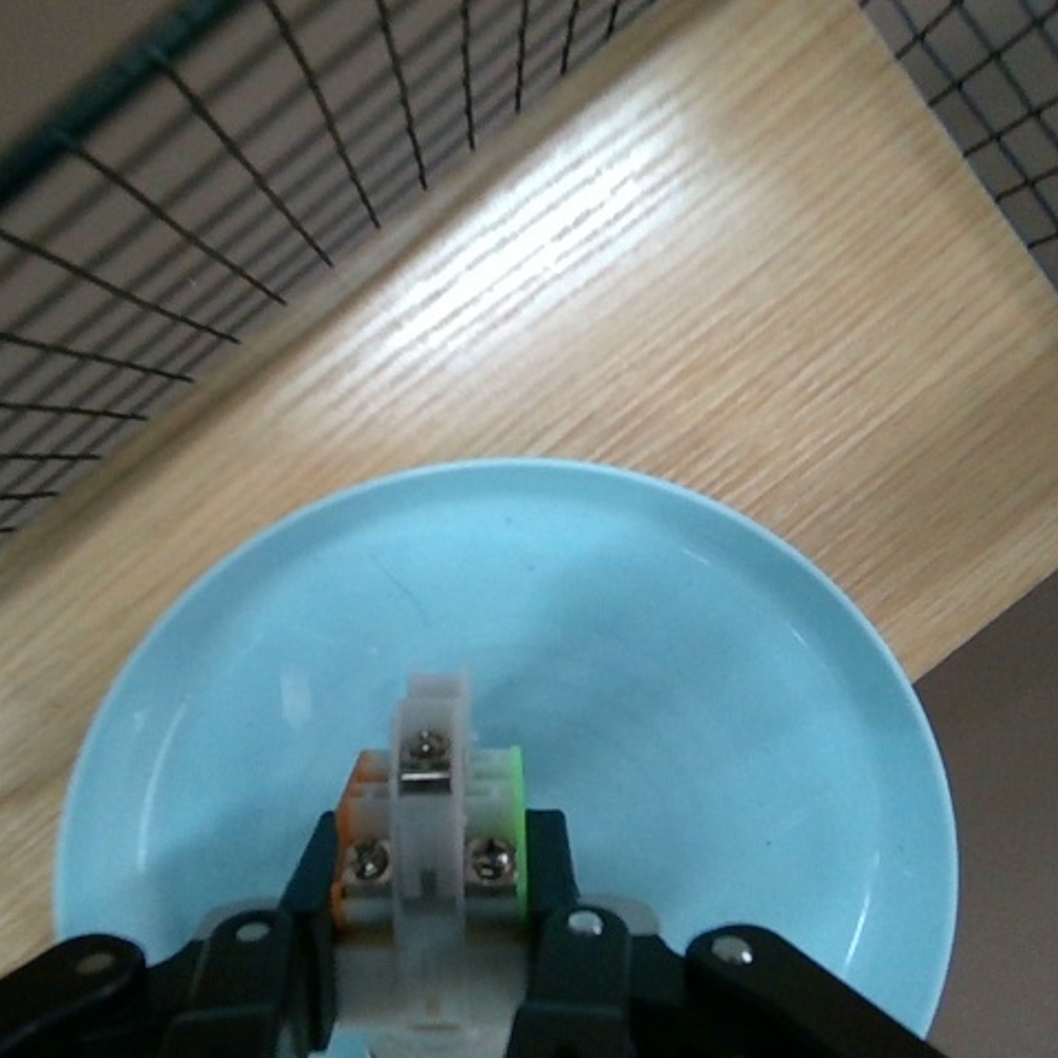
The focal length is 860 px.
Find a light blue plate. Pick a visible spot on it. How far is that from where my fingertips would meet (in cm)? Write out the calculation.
Where the fingertips would meet: at (442, 861), depth: about 16.4 cm
Light blue plate: at (721, 726), depth: about 19.4 cm
Ahead = object depth - fingertip depth = 19.4 - 16.4 = 3.0 cm
Right of the fingertips: about 6.2 cm
Down from the fingertips: about -2.0 cm
Distance = sqrt(ahead^2 + right^2 + down^2) = sqrt(3.0^2 + 6.2^2 + (-2.0)^2) = 7.2 cm
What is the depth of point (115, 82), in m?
0.09
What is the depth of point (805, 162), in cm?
18.6
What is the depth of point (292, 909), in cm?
12.4
